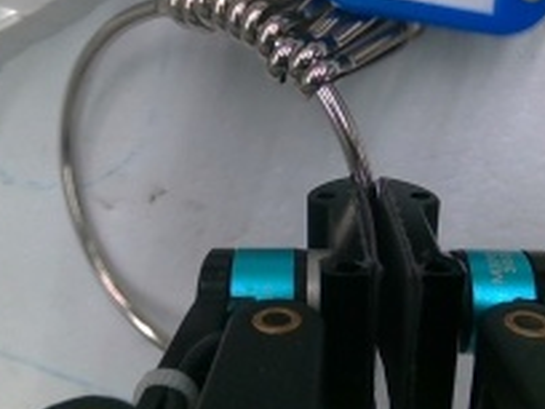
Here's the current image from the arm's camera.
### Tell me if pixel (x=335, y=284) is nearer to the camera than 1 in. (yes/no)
no

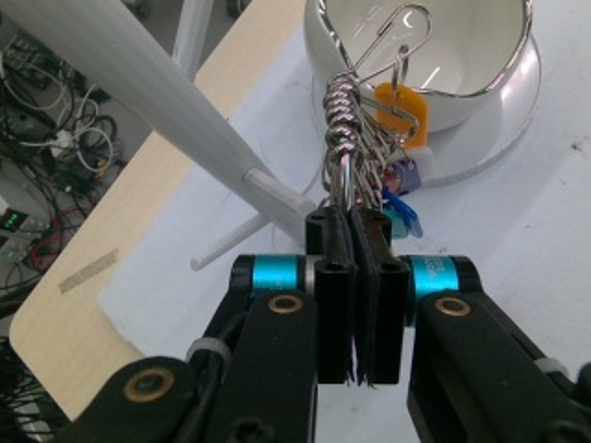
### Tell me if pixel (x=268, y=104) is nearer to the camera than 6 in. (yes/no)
no

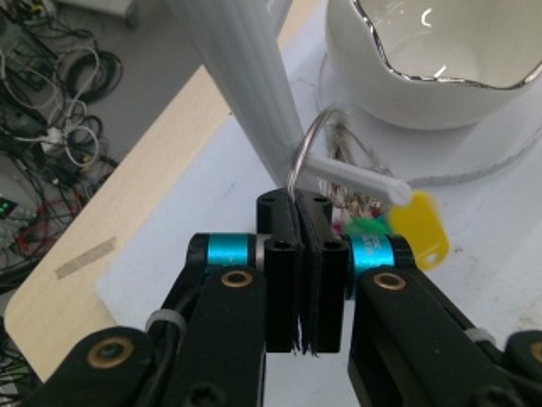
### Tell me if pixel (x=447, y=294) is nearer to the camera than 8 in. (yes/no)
no

